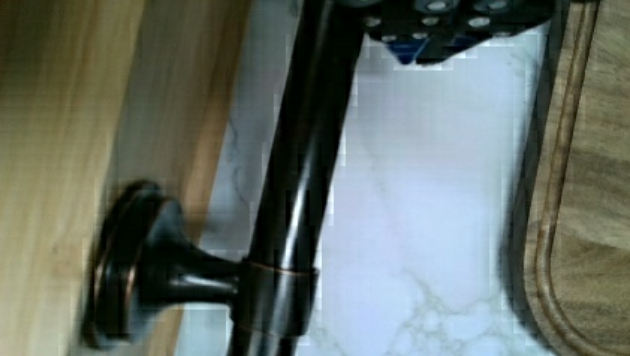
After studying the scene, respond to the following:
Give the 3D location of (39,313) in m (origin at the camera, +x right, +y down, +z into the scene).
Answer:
(-0.064, 0.031, 0.108)

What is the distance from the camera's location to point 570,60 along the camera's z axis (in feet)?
0.760

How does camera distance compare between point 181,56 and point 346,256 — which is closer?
point 181,56

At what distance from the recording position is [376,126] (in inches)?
9.65

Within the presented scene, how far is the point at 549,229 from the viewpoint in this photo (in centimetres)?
22.8

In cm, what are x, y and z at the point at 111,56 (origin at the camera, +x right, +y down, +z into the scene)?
(-4.8, -2.9, 10.9)

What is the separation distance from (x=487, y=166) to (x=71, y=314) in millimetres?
205

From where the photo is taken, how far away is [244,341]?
0.499 feet

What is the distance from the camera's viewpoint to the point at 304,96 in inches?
6.04

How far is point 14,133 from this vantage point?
0.107 metres

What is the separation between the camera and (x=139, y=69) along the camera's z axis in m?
0.117

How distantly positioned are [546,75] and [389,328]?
0.155 meters

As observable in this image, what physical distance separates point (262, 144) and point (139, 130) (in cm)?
11.6

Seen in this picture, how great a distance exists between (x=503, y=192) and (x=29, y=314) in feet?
0.711

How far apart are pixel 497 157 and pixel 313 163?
135 millimetres

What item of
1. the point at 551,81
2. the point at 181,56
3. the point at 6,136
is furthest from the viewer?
the point at 551,81

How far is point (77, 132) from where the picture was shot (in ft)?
0.357

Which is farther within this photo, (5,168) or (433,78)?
(433,78)

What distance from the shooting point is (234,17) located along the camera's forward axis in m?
0.213

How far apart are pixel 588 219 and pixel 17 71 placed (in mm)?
244

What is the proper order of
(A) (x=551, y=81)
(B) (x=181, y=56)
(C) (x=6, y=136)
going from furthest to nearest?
(A) (x=551, y=81)
(B) (x=181, y=56)
(C) (x=6, y=136)

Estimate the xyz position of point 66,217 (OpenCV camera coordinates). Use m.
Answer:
(-0.058, 0.009, 0.109)

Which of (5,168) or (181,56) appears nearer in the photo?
(5,168)
